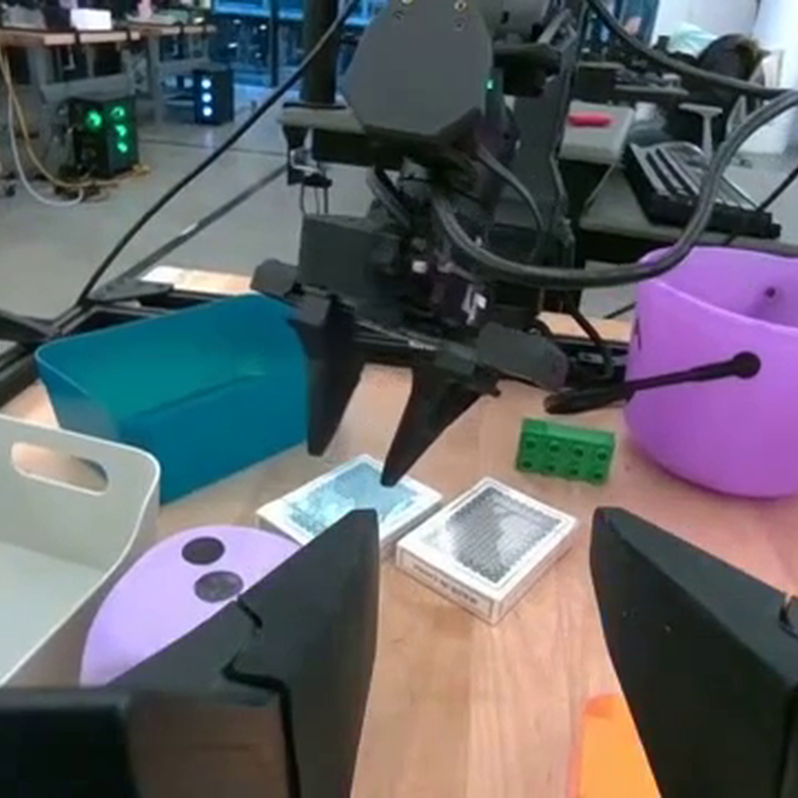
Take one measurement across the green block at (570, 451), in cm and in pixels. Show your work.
Real span ≈ 6.2 cm
Endpoints: (518, 442), (610, 459)
Span in pixels = √((610 - 518)² + (459 - 442)²) = 94 px
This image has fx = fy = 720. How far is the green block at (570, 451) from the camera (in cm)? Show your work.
Distance from the camera = focal length × real span / span in pixels = 720 × 6.2 / 94 = 47.5 cm
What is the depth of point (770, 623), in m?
0.068
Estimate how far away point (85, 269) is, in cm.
317.7
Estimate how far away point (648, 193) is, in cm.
93.8
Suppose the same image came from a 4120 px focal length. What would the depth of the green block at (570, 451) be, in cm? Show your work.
Distance from the camera = focal length × real span / span in pixels = 4120 × 6.2 / 94 = 271.7 cm
